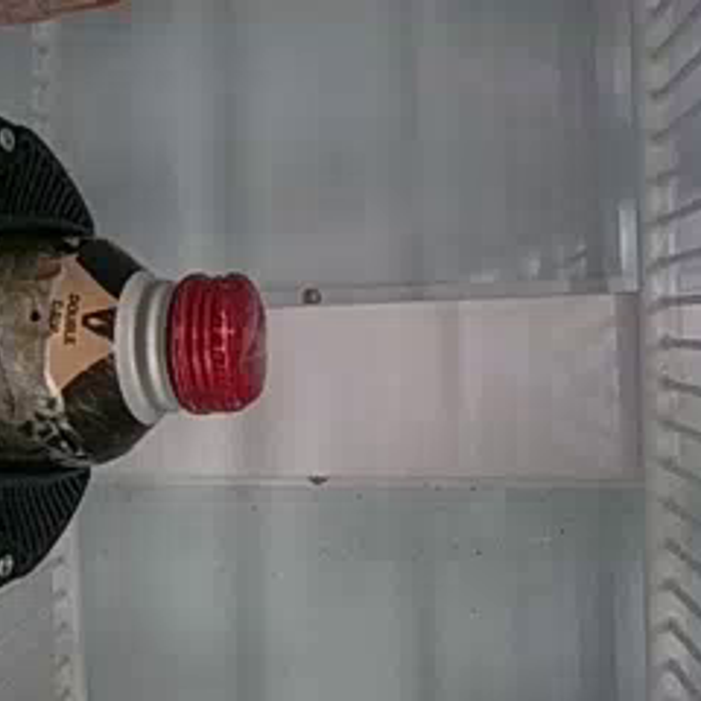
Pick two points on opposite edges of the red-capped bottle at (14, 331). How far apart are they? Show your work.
Physical size ≈ 5.2 cm
Opposite edges: (14, 240), (14, 465)
Size in pixels = 465 − 240 = 225 px
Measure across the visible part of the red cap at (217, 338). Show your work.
Physical size ≈ 2.8 cm
Opposite edges: (217, 278), (217, 410)
Size in pixels = 410 − 278 = 132 px
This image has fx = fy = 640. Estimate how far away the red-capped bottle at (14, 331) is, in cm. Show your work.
Distance = focal length × physical size / size in pixels = 640 × 5.2 / 225 = 14.8 cm
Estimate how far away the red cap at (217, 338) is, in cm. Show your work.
Distance = focal length × physical size / size in pixels = 640 × 2.8 / 132 = 13.6 cm
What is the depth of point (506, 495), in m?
0.301
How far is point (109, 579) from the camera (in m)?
0.339
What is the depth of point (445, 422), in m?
0.296
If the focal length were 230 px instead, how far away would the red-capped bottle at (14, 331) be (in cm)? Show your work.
Distance = focal length × physical size / size in pixels = 230 × 5.2 / 225 = 5.3 cm
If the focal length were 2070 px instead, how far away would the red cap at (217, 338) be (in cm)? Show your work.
Distance = focal length × physical size / size in pixels = 2070 × 2.8 / 132 = 43.9 cm
